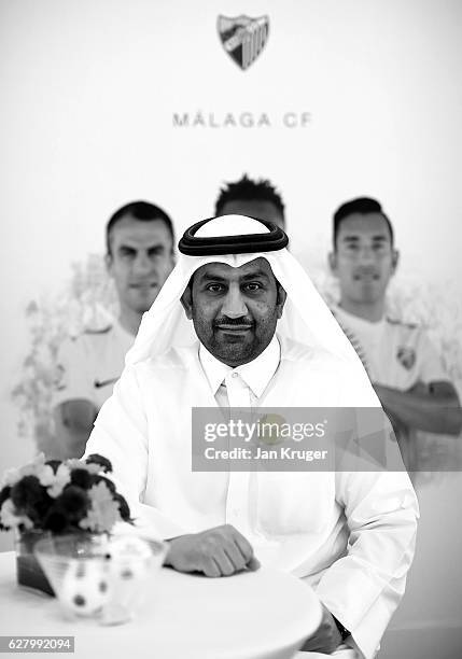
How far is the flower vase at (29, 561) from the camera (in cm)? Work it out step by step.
Edges: (29, 531), (42, 593)
True size ~ 15.5 cm
Size in the image = sqrt((42 - 29)**2 + (593 - 531)**2) = 63 px
Focal length ~ 960 px
Depth = focal length * true size / size in the image = 960 * 15.5 / 63 = 236.2 cm
